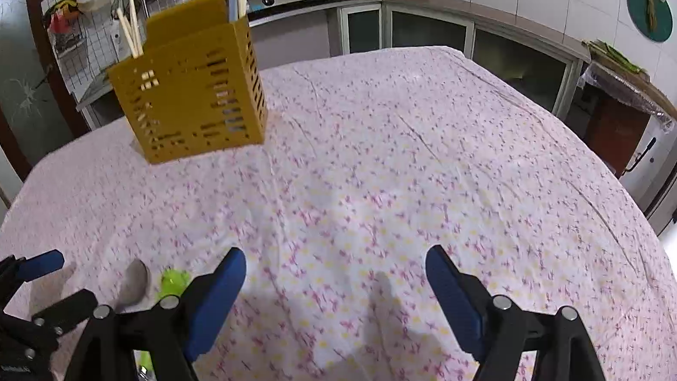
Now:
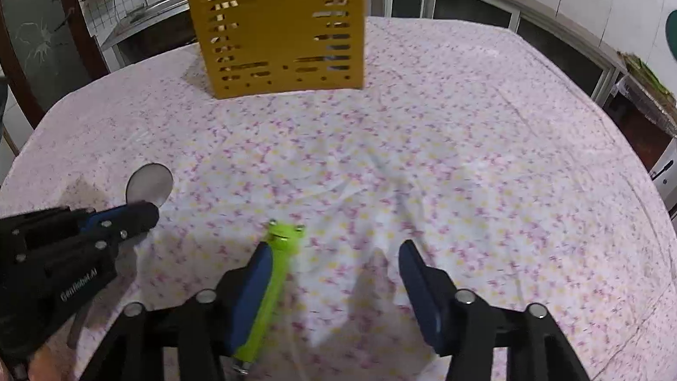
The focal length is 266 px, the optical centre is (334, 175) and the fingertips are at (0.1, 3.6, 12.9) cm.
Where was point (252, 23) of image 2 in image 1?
[164, 101]
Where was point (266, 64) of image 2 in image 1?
[179, 133]
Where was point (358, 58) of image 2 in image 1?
[250, 118]
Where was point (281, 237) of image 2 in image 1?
[170, 280]
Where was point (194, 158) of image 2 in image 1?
[129, 218]
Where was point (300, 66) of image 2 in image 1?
[206, 132]
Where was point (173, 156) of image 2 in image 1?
[116, 216]
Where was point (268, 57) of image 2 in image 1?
[180, 128]
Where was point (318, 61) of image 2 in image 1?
[219, 125]
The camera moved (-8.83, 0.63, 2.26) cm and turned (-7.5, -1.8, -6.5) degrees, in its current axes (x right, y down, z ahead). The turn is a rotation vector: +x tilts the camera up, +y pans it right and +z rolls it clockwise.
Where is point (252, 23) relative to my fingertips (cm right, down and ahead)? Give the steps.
In image 1: (164, 101)
Lens distortion: too large to triangulate
Depth by eye ≈ 19.1 cm
Right of the camera ≈ -6.9 cm
Down from the camera ≈ -12.9 cm
Offset = (right, down, depth) - fingertips = (-6.9, -12.9, 19.1) - (0.1, 3.6, 12.9) = (-7.0, -16.5, 6.2) cm
If I closed now, would that point be between the fingertips? no
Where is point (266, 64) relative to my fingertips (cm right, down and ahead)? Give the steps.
In image 1: (179, 133)
Lens distortion: too large to triangulate
Depth by eye ≈ 22.4 cm
Right of the camera ≈ -6.3 cm
Down from the camera ≈ -10.3 cm
Offset = (right, down, depth) - fingertips = (-6.3, -10.3, 22.4) - (0.1, 3.6, 12.9) = (-6.4, -13.9, 9.5) cm
If I closed now, would that point be between the fingertips? no
